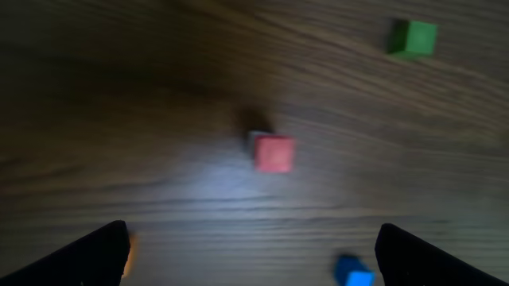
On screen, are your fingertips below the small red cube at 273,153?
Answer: yes
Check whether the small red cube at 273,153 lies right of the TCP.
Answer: yes
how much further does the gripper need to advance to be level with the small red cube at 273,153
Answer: 0.095m
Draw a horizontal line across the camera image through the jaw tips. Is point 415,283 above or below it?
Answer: below
